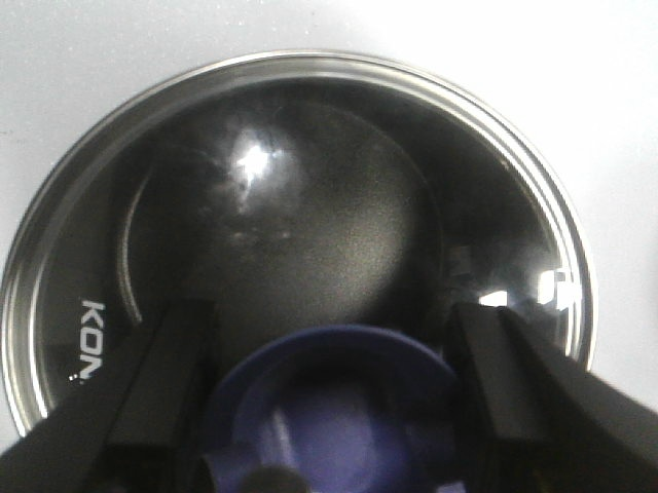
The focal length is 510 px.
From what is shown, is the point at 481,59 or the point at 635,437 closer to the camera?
the point at 635,437

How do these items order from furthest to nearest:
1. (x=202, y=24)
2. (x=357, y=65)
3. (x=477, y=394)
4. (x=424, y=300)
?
(x=424, y=300)
(x=202, y=24)
(x=357, y=65)
(x=477, y=394)

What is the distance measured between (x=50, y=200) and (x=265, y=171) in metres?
0.084

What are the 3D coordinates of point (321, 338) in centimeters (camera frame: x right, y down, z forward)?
(-0.2, 2.4, 10.9)

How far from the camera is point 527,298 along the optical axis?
0.183m

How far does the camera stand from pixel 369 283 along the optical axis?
0.737 feet

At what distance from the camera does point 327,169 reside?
0.210m

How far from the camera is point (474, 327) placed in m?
0.108

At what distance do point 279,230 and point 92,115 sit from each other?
0.282ft

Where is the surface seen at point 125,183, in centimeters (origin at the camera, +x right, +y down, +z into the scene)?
(-7.0, -1.5, 17.5)

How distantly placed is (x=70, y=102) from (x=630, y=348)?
0.939ft

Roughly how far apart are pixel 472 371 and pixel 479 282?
110mm

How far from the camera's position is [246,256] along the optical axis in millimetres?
213

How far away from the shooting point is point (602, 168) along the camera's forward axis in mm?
236

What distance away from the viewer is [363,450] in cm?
11.5

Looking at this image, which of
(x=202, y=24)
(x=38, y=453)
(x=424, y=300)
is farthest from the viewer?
(x=424, y=300)

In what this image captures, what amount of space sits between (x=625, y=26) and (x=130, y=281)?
0.761ft

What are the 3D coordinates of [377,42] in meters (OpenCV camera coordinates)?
(0.020, -0.075, 0.208)

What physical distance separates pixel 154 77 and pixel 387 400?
153 millimetres

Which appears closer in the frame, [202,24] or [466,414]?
[466,414]

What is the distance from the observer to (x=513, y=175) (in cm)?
16.7

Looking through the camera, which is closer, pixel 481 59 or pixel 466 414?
pixel 466 414

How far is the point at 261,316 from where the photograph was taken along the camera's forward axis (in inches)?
8.61
